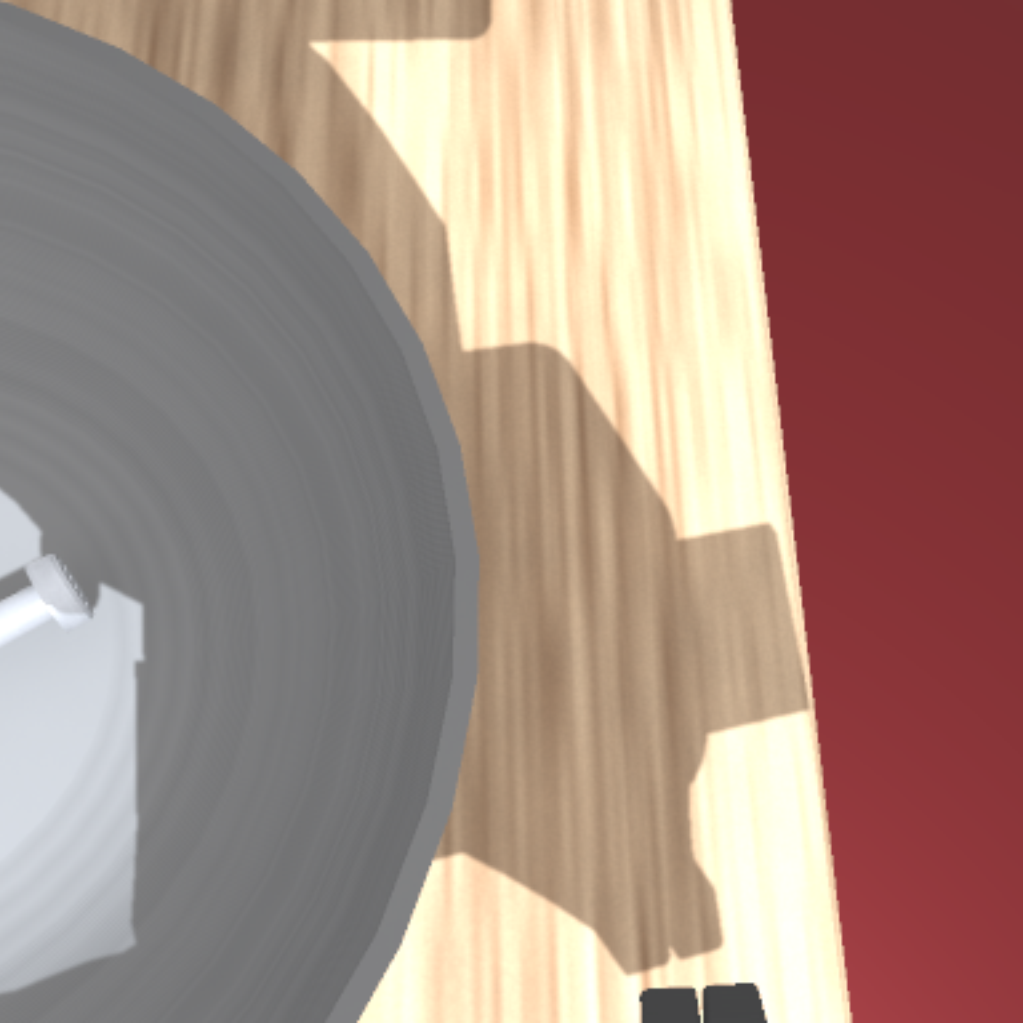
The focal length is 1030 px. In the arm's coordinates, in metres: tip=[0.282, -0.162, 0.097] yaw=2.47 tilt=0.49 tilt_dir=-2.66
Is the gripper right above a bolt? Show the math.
Bolt: at (19, 614)
Spot straight below the gripper: (679, 1000)
Gap right in the picture ~ -0.097 m
Gap up in the picture ~ 0.059 m
Picture right, in the arm's axes = (cos(yaw), sin(yaw)) = (cos(2.47), sin(2.47)) = (-0.783, 0.622)
Picture up, in the arm's axes = (-sin(yaw), cos(yaw)) = (-0.622, -0.783)
Move = gap right * picture right + gap up * picture up = -0.097 * (-0.783, 0.622) + 0.059 * (-0.622, -0.783) = (0.039, -0.107) m
Goal = tip + move = (0.282, -0.162) + (0.039, -0.107) = (0.321, -0.269) m
Length of the move = sqrt(0.039**2 + (-0.107)**2) = 0.114 m
Lined up (within 0.02 m)? 0.114 >= 0.02, so no
